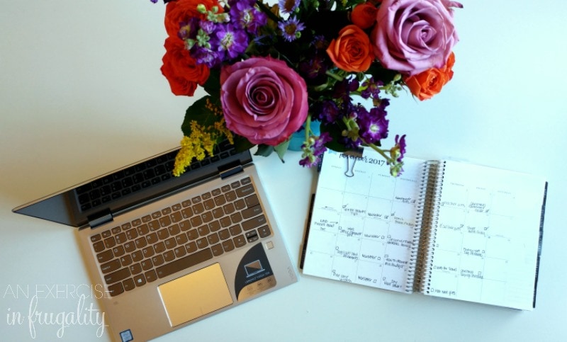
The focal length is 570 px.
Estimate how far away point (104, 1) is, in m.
1.00
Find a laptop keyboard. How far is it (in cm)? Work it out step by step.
Location: (180, 236)
Edges: (100, 268), (261, 205)
Apparent size = √((261 − 100)² + (268 − 205)²) = 173 px
Actual size ≈ 27.8 cm
Distance from the camera = focal length × actual size ÷ apparent size = 570 × 27.8 ÷ 173 = 91.6 cm
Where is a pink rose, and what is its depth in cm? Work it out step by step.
Location: (263, 100)
Edges: (222, 66), (298, 129)
Apparent size = √((298 − 222)² + (129 − 66)²) = 99 px
Actual size ≈ 10.4 cm
Distance from the camera = focal length × actual size ÷ apparent size = 570 × 10.4 ÷ 99 = 59.9 cm
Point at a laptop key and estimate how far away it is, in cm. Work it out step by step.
Location: (184, 263)
Edges: (156, 273), (212, 252)
Apparent size = √((212 − 156)² + (273 − 252)²) = 60 px
Actual size ≈ 9.5 cm
Distance from the camera = focal length × actual size ÷ apparent size = 570 × 9.5 ÷ 60 = 90.2 cm
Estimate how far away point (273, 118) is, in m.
0.61
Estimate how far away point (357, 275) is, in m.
0.92
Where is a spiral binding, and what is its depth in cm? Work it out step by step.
Location: (425, 226)
Edges: (415, 291), (435, 161)
Apparent size = √((435 − 415)² + (291 − 161)²) = 132 px
Actual size ≈ 21.1 cm
Distance from the camera = focal length × actual size ÷ apparent size = 570 × 21.1 ÷ 132 = 91.1 cm
